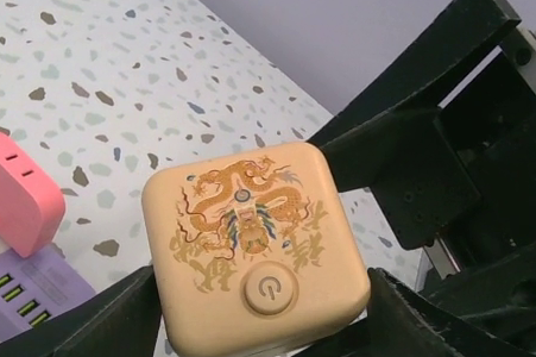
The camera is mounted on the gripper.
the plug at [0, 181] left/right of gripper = Left.
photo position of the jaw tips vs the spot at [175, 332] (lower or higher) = Higher.
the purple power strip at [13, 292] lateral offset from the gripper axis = 15.3 cm to the left.
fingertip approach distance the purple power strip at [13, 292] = 6.0 cm.
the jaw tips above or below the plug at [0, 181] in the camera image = Below.
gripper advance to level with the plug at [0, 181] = 9.6 cm.
